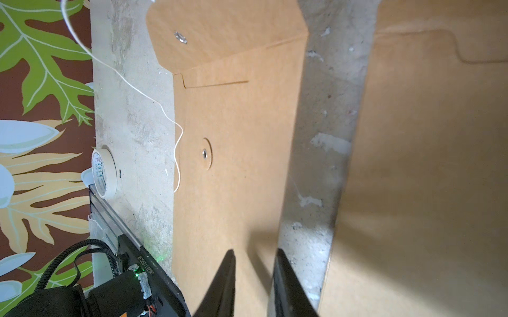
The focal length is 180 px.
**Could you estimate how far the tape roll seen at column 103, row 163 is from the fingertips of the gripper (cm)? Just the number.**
38.3

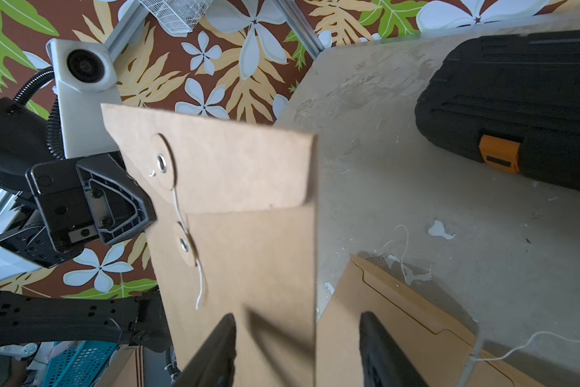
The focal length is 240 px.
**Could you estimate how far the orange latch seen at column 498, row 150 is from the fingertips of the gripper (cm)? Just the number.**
30.1

